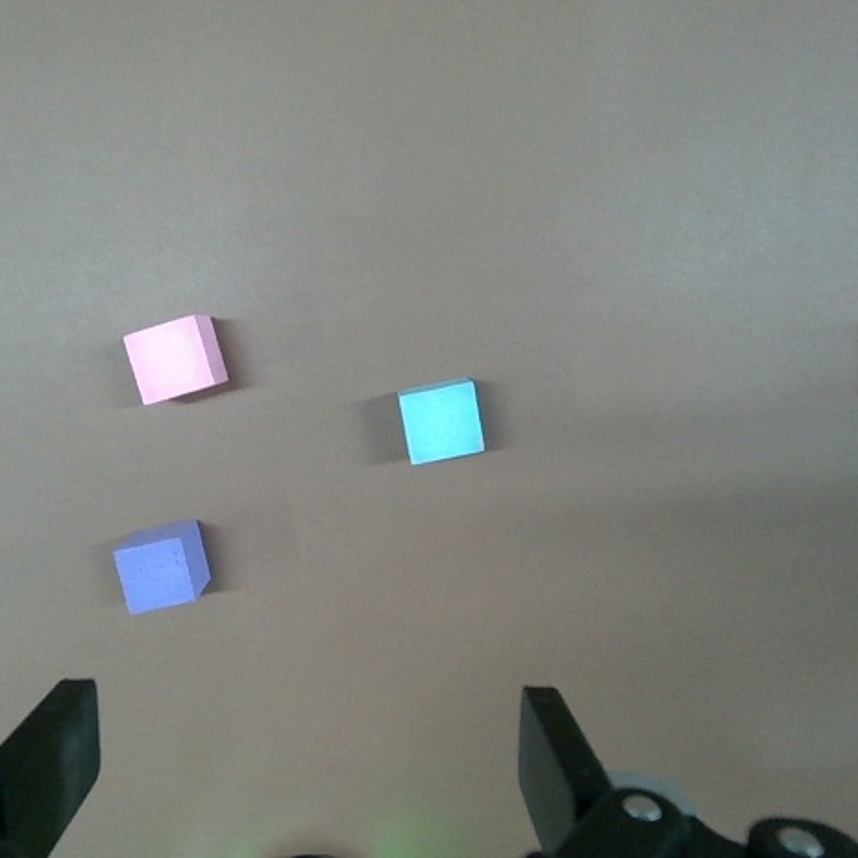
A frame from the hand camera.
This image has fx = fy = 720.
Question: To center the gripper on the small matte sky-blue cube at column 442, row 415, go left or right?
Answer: right

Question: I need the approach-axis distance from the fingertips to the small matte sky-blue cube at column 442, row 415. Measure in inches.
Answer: 17.1

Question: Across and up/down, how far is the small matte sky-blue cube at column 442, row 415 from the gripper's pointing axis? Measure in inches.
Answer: right 3.2, up 2.1

